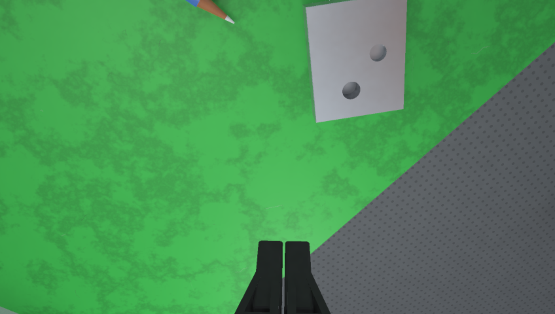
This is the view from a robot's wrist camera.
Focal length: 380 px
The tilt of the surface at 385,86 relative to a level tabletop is 0 degrees.
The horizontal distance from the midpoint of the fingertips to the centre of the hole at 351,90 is 0.098 meters.
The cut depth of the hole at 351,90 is 0.016 meters.
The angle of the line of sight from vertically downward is 29 degrees.
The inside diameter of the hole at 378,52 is 0.017 meters.
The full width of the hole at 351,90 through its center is 0.019 meters.
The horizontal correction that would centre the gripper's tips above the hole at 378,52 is 0.121 meters.
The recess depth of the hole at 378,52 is 0.008 meters.
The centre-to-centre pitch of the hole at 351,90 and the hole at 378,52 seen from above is 0.045 meters.
